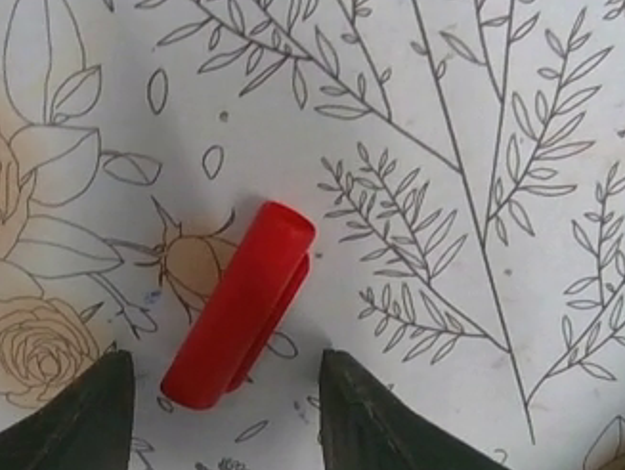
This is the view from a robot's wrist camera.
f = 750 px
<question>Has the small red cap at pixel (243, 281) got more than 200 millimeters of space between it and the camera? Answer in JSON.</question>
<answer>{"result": false}</answer>
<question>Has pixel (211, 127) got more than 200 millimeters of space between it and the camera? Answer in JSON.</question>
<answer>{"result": false}</answer>
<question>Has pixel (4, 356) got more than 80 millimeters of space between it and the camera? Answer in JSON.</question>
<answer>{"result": true}</answer>
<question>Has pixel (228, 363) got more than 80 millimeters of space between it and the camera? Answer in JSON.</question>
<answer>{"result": true}</answer>
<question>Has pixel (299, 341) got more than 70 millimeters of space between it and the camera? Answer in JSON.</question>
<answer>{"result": true}</answer>
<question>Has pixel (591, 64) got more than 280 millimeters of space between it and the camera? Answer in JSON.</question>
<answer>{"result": false}</answer>
